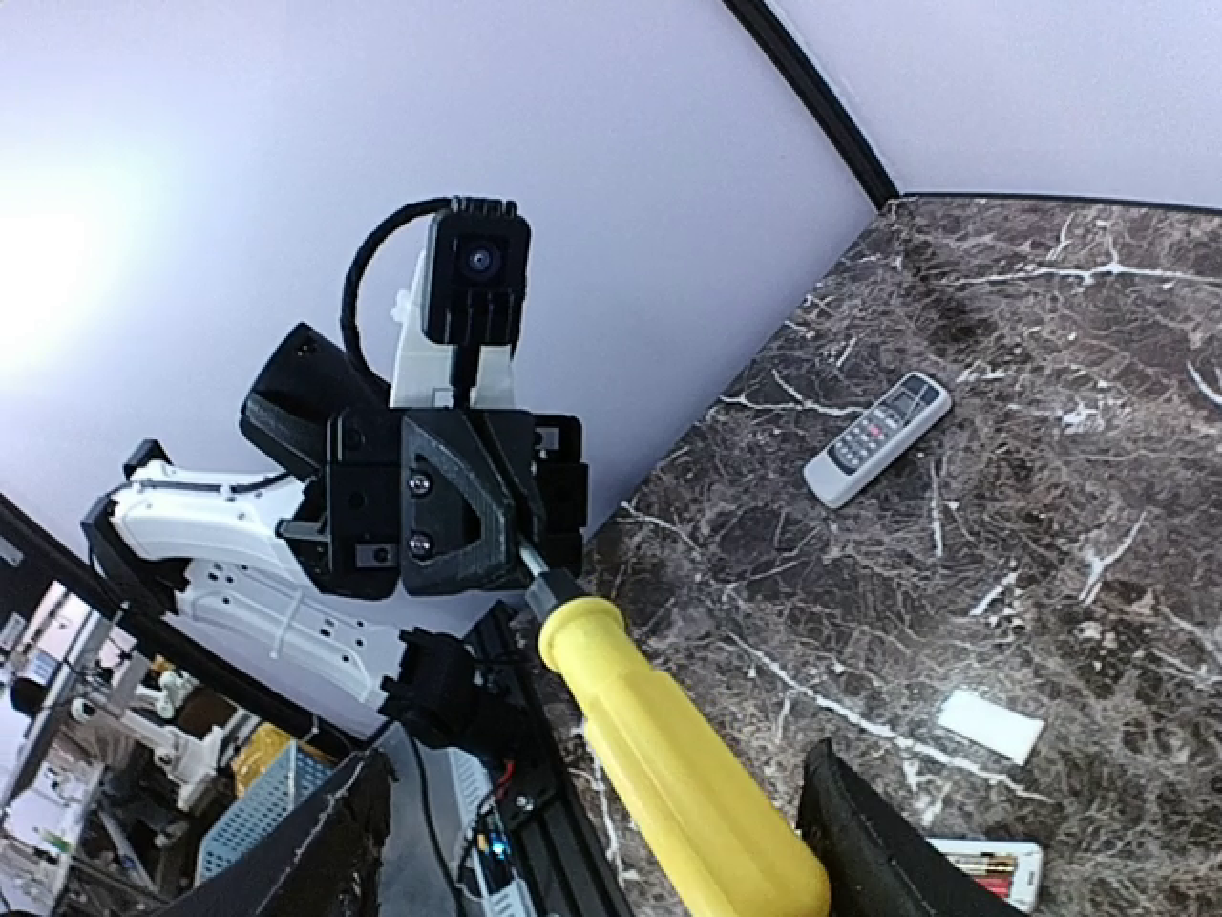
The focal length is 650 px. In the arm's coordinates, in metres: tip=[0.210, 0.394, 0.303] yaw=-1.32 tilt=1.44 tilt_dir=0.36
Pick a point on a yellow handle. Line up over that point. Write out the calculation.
Yellow handle: pixel (678, 765)
Where the gripper would land: below the picture
Error right in the picture ≈ 0.015 m
Error up in the picture ≈ 0.000 m
Picture right, in the arm's axes = (cos(yaw), sin(yaw)) = (cos(-1.32), sin(-1.32)) = (0.248, -0.969)
Picture up, in the arm's axes = (-sin(yaw), cos(yaw)) = (0.969, 0.248)
Move = error right · picture right + error up · picture up = 0.015 · (0.248, -0.969) + 0.000 · (0.969, 0.248) = (0.004, -0.015) m
Target = tip + move = (0.210, 0.394) + (0.004, -0.015) = (0.214, 0.379) m
Distance to move = √(0.004² + (-0.015)²) = 0.016 m
Lined up already (within 0.02 m)? 0.016 < 0.02, so yes
